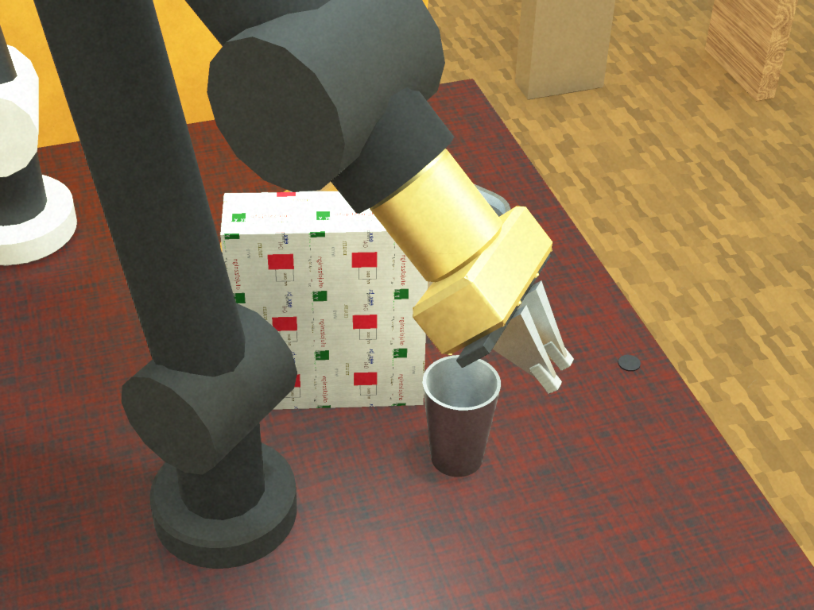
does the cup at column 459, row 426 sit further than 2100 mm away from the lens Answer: No
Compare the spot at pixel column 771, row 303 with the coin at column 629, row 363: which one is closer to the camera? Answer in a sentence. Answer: Of the spot at pixel column 771, row 303 and the coin at column 629, row 363, the shallower in depth is the coin at column 629, row 363.
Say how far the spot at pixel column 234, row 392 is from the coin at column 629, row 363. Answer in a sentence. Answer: Taking depth into account, the spot at pixel column 234, row 392 and the coin at column 629, row 363 are 448 mm apart.
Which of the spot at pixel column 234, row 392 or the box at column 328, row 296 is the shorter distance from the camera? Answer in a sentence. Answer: Between the box at column 328, row 296 and the spot at pixel column 234, row 392, the nearer to the camera turns out to be the spot at pixel column 234, row 392.
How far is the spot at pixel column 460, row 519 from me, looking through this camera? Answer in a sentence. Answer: Measured from the camera, the spot at pixel column 460, row 519 is 1069 mm away.
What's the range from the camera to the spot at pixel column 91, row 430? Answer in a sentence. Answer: The spot at pixel column 91, row 430 is at a depth of 1139 mm.
